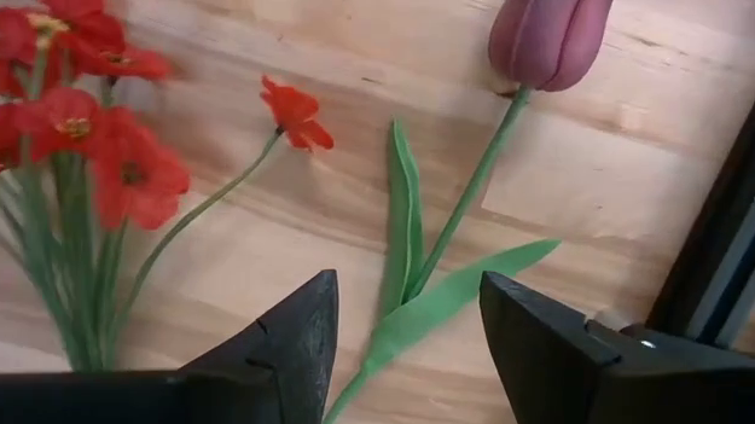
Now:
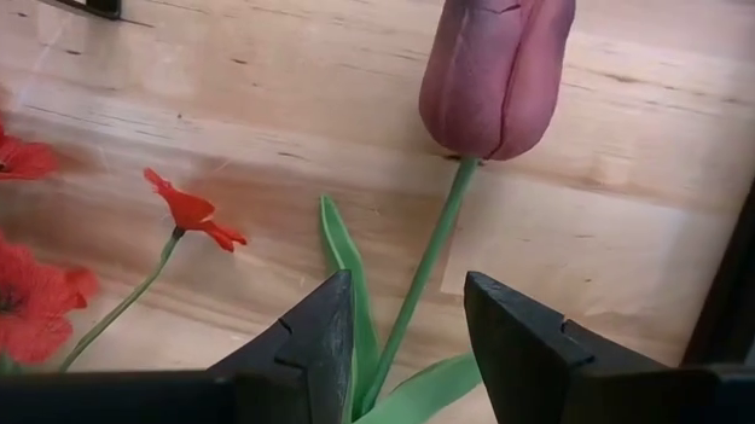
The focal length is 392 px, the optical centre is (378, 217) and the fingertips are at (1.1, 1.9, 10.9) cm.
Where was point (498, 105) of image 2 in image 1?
[558, 43]
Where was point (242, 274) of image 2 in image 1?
[316, 181]
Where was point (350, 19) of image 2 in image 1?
out of view
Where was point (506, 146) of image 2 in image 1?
[558, 78]
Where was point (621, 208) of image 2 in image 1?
[632, 149]
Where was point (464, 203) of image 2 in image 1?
[511, 133]
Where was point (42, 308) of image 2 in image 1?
[160, 184]
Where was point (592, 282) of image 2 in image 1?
[603, 209]
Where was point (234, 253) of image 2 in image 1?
[312, 161]
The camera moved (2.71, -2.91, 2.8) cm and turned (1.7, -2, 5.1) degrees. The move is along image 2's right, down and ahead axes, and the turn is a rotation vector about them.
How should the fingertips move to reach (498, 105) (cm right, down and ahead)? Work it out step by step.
In image 1: (558, 43)
Lens distortion: small
With the camera's turn undone = (558, 43) rotated by (-1.7, 2, -5.1) degrees = (556, 38)
Shift in y = 38 − 105 = -67 px
Pixels from centre = 38 − 217 = -179 px
Depth = (focal length × move down − pixels from centre × move ahead) ÷ shift = (392 × (-2.91) − (-179) × 2.8) ÷ (-67) = (-1140.72 − (-501.2)) ÷ (-67) = -639.52 ÷ (-67) = 9.5 cm
Right of the camera = (x − centre x) × depth ÷ focal length = (498 − 378) × 9.5 ÷ 392 = 2.9 cm
Down from the camera = (y − centre y) × depth ÷ focal length = (105 − 217) × 9.5 ÷ 392 = -2.7 cm
Offset = (right, down, depth) − fingertips = (2.9, -2.7, 9.5) − (1.1, 1.9, 10.9) = (1.8, -4.6, -1.4) cm
Between the fingers? no
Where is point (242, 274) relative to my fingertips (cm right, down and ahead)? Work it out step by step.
In image 1: (316, 181)
Lens distortion: small
With the camera's turn undone = (316, 181) rotated by (-1.7, 2, -5.1) degrees = (328, 198)
Shift in x = 328 − 242 = 86 px
Pixels from centre = 328 − 378 = -50 px
Depth = (focal length × move right − pixels from centre × move ahead) ÷ shift = (392 × 2.71 − (-50) × 2.8) ÷ 86 = (1062.32 − (-140)) ÷ 86 = 1202.32 ÷ 86 = 14.0 cm
Right of the camera = (x − centre x) × depth ÷ focal length = (242 − 378) × 14.0 ÷ 392 = -4.9 cm
Down from the camera = (y − centre y) × depth ÷ focal length = (274 − 217) × 14.0 ÷ 392 = 2.0 cm
Offset = (right, down, depth) − fingertips = (-4.9, 2.0, 14.0) − (1.1, 1.9, 10.9) = (-6.0, 0.1, 3.1) cm
Between the fingers? no
